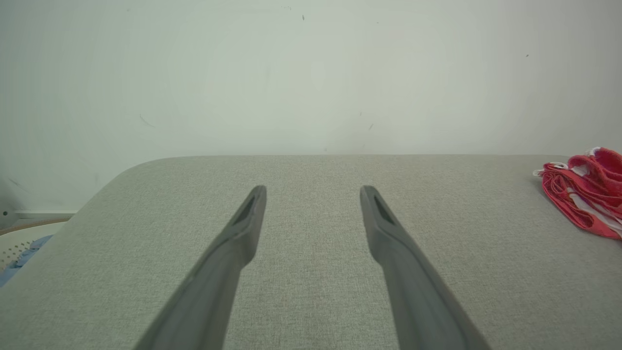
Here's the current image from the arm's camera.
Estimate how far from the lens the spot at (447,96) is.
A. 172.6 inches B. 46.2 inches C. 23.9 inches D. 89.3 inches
C
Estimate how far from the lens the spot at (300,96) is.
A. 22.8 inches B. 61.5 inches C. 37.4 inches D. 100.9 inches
A
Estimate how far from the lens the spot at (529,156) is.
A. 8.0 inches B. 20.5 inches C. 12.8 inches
B
